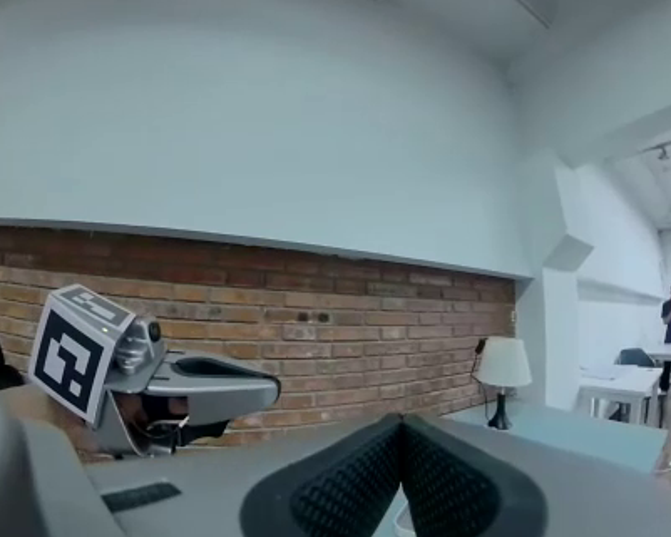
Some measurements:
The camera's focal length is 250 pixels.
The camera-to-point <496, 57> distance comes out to 50.2 in.
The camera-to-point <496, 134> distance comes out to 43.8 in.
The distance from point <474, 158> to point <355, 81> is 25.1 in.
